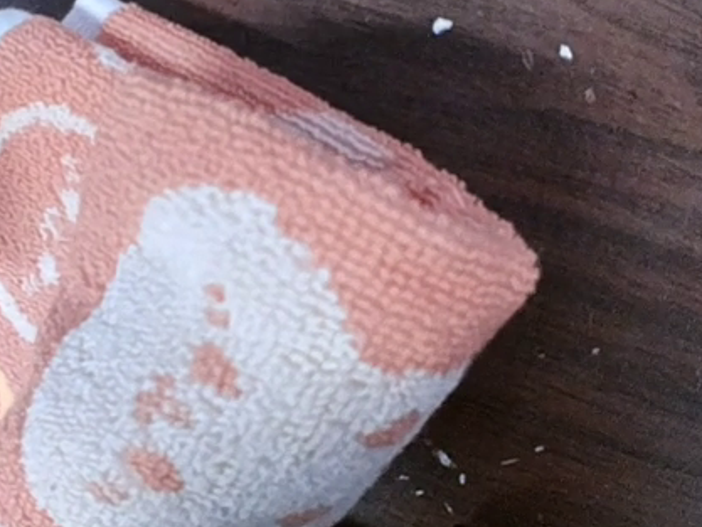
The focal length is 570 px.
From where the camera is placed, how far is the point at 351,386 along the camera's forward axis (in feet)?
0.205

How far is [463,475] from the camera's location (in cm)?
9.7

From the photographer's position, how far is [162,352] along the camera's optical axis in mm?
65

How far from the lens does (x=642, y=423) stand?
87 millimetres

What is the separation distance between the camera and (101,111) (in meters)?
0.087

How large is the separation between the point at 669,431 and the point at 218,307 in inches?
3.07

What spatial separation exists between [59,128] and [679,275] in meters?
0.109

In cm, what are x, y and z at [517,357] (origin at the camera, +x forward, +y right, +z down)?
(9.3, 2.8, 1.6)

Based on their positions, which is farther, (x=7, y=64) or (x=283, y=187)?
(x=7, y=64)

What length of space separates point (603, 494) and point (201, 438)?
0.233 feet

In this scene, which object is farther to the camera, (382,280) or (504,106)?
(504,106)

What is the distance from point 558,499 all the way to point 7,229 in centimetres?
11.6

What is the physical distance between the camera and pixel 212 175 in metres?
0.063

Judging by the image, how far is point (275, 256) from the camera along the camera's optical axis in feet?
0.200

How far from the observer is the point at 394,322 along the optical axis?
6.0cm

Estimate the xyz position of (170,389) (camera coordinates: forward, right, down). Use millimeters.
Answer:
(64, -21, 15)

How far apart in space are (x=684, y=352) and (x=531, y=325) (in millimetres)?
28

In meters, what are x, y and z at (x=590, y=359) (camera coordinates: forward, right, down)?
(0.089, 0.040, 0.016)

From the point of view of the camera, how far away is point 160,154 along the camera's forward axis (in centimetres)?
6.6

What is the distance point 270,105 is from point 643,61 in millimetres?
62
